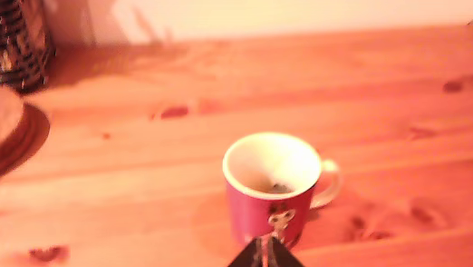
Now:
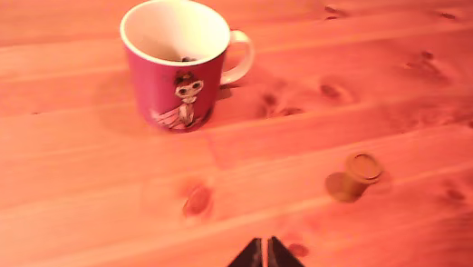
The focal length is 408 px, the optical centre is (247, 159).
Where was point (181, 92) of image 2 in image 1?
[274, 220]
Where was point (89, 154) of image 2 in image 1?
out of view
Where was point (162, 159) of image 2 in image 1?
out of view
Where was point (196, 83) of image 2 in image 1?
[288, 212]
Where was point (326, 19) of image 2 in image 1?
[412, 139]
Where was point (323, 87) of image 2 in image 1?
[414, 210]
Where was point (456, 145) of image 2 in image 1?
out of view
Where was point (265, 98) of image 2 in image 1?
[354, 221]
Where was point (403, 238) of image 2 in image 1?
out of view
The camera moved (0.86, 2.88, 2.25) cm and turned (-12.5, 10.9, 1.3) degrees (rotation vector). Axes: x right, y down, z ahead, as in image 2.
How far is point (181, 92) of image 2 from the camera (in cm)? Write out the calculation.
Match in image 1: (274, 220)
Lens distortion: small
Without the rotation = (274, 220) rotated by (12.5, -10.9, -1.3) degrees = (196, 131)
Shift in y = 131 - 92 = 39 px
Pixels from centre = 131 - 159 = -28 px
Depth = (focal length * move down - pixels from centre * move ahead) / shift = (408 * 2.88 - (-28) * 2.25) / 39 = (1175.04 - (-63)) / 39 = 1238.04 / 39 = 31.7 cm
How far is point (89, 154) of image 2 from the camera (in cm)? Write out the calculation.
Match in image 1: out of view, so can't triangulate
Depth by eye: about 33.2 cm
